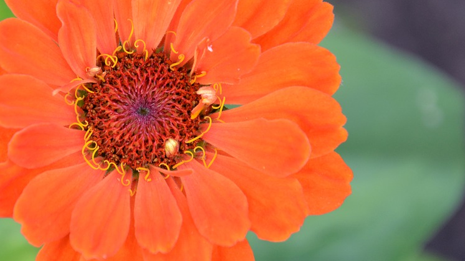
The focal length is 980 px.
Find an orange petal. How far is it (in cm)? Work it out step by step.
Pixel: (302, 113)
Opposite edges: (227, 98), (346, 132)
Size in pixels = √((346 - 227)² + (132 - 98)²) = 124 px
Actual size ≈ 1.8 cm
Depth = focal length × actual size / size in pixels = 980 × 1.8 / 124 = 14.2 cm
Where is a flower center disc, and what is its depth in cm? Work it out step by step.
Pixel: (142, 111)
Opposite edges: (116, 53), (172, 164)
Size in pixels = √((172 - 116)² + (164 - 53)²) = 124 px
Actual size ≈ 2.1 cm
Depth = focal length × actual size / size in pixels = 980 × 2.1 / 124 = 16.6 cm
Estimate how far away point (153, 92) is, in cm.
16.6
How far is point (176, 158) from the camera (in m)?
0.165
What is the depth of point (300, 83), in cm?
14.7
